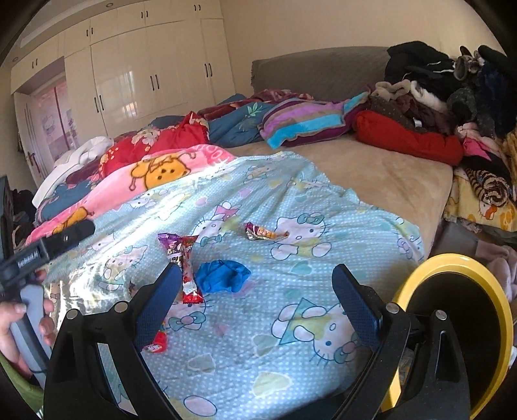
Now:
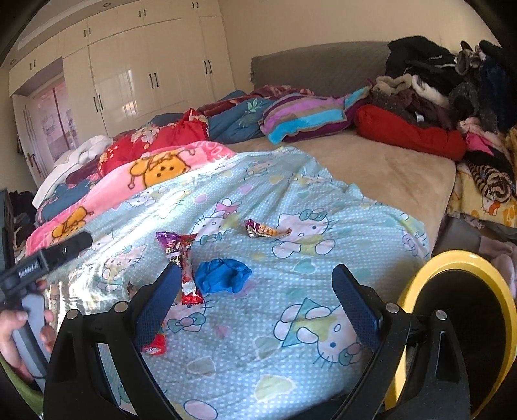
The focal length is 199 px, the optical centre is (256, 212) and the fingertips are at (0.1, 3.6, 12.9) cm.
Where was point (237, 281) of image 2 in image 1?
[236, 281]
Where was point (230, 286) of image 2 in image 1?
[230, 286]
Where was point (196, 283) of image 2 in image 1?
[197, 283]
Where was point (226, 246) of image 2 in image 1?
[225, 248]
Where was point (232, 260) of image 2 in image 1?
[232, 262]
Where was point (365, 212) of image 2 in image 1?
[361, 216]
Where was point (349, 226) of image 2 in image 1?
[345, 230]
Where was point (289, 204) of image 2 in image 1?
[287, 208]
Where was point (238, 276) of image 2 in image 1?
[238, 276]
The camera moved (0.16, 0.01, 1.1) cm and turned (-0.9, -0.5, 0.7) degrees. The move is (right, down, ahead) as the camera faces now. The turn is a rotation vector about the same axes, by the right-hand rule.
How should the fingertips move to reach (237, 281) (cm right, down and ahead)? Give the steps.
Same point in image 1: (236, 281)
Lens distortion: small
Without the rotation = (236, 281) rotated by (0.9, 0.5, -0.7) degrees = (239, 278)
Disparity in y = 278 - 281 = -3 px, too small to triangulate
Estimated depth ≈ 23.3 cm
Right of the camera ≈ -2.4 cm
Down from the camera ≈ 8.4 cm
Offset = (right, down, depth) - fingertips = (-2.4, 8.4, 23.3) - (0.1, 3.6, 12.9) = (-2.5, 4.8, 10.4) cm
Between the fingers? no
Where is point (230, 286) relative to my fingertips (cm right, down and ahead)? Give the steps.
Same point in image 1: (230, 286)
Lens distortion: small
Without the rotation = (230, 286) rotated by (0.9, 0.5, -0.7) degrees = (233, 283)
Disparity in x = 233 - 230 = 3 px, too small to triangulate
Estimated depth ≈ 23.4 cm
Right of the camera ≈ -3.2 cm
Down from the camera ≈ 9.3 cm
Offset = (right, down, depth) - fingertips = (-3.2, 9.3, 23.4) - (0.1, 3.6, 12.9) = (-3.3, 5.7, 10.5) cm
Between the fingers? no
